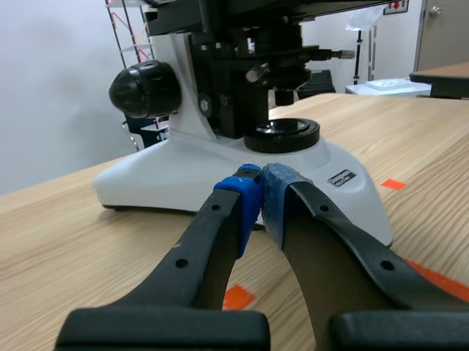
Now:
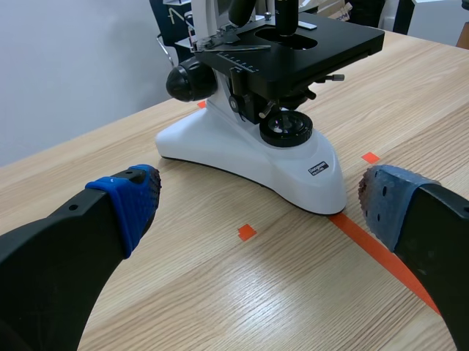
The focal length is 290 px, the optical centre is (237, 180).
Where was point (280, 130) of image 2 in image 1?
[275, 131]
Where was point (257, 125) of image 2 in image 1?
[240, 139]
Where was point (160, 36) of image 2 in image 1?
[125, 123]
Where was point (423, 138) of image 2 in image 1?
[447, 161]
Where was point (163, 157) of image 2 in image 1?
[105, 207]
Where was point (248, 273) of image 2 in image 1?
out of view
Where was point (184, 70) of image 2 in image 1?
[136, 71]
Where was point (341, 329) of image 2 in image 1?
out of view
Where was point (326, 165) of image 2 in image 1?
[352, 174]
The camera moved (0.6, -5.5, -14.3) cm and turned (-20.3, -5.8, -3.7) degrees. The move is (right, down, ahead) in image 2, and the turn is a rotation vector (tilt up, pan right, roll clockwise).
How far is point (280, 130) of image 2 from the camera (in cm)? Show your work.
In image 1: (275, 131)
Lens distortion: small
Without the rotation = (275, 131) rotated by (20.3, 5.8, 3.7) degrees = (320, 15)
Shift in y = 15 - 130 = -115 px
Pixels from centre = 15 - 180 = -165 px
Depth = (focal length · move down - pixels from centre · move ahead) / shift = (290 · (-5.5) - (-165) · (-14.3)) / (-115) = (-1595 - 2359.5) / (-115) = -3954.5 / (-115) = 34.4 cm
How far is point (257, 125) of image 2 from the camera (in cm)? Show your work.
In image 1: (240, 139)
Lens distortion: small
Without the rotation = (240, 139) rotated by (20.3, 5.8, 3.7) degrees = (279, 24)
Shift in y = 24 - 125 = -101 px
Pixels from centre = 24 - 180 = -156 px
Depth = (focal length · move down - pixels from centre · move ahead) / shift = (290 · (-5.5) - (-156) · (-14.3)) / (-101) = (-1595 - 2230.8) / (-101) = -3825.8 / (-101) = 37.9 cm
